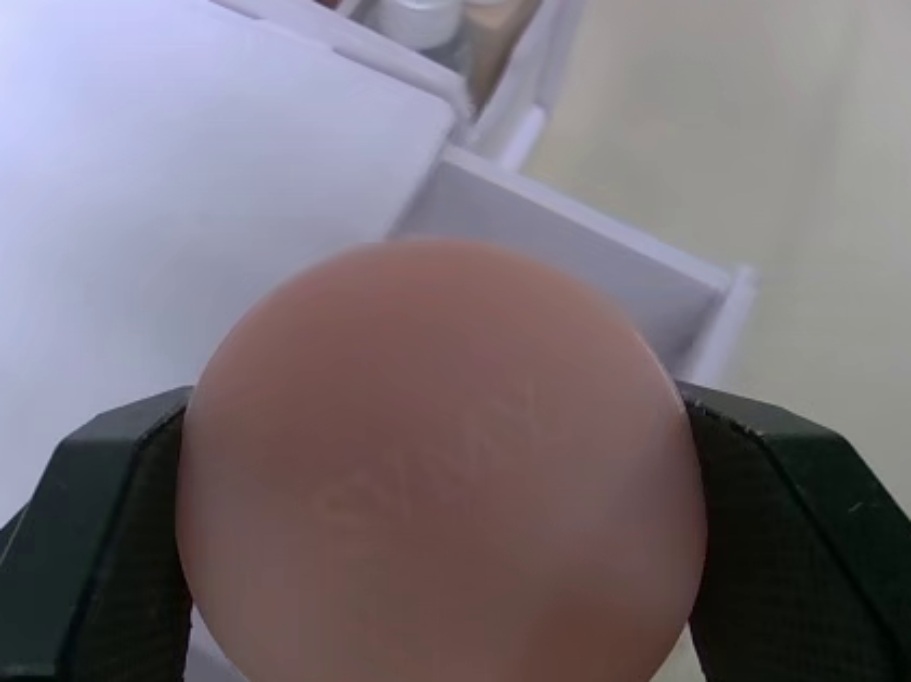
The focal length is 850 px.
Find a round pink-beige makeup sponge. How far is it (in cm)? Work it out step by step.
Pixel: (444, 529)
Opposite edges: (178, 505), (702, 505)
Size in the image = 702 − 178 = 524 px
True size ≈ 5.2 cm
Depth = focal length × true size ÷ size in the image = 850 × 5.2 ÷ 524 = 8.4 cm
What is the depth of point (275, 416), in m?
0.084
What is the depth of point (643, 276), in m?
0.180
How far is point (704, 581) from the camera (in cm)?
8.5
